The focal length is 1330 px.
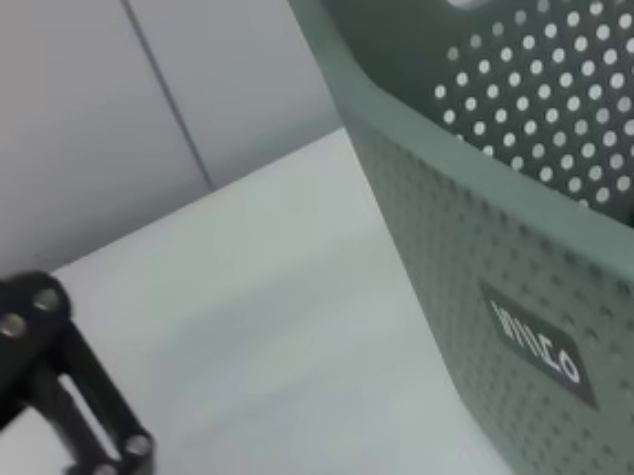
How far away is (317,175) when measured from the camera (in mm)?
738

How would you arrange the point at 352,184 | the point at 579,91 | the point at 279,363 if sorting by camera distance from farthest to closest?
1. the point at 352,184
2. the point at 279,363
3. the point at 579,91

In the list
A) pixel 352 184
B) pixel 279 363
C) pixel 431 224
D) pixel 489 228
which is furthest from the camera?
pixel 352 184

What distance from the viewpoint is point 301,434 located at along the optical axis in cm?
52.6

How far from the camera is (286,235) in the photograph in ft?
2.250

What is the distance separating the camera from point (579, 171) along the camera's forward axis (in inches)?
20.46

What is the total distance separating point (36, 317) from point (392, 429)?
179mm

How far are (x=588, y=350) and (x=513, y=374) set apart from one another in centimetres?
7.5

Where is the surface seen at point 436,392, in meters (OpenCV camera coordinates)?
(0.046, 0.060, 0.516)

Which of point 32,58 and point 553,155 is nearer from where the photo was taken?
point 553,155

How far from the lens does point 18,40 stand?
72.4 centimetres

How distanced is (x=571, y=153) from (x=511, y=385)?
6.18 inches

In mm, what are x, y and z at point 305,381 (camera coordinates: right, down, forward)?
(-5, 60, 558)

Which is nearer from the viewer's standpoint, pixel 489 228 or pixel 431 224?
pixel 489 228

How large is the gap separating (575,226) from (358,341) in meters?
0.313

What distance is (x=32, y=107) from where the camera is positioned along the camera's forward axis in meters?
0.740

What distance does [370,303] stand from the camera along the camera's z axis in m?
0.593

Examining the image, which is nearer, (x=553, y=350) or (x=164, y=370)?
(x=553, y=350)

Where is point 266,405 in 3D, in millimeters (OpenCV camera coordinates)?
(-21, 70, 553)

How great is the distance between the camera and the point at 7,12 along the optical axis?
0.717m

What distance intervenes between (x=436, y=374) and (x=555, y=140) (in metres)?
0.103

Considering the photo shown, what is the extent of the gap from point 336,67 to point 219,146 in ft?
1.317

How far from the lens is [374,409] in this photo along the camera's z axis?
521 millimetres
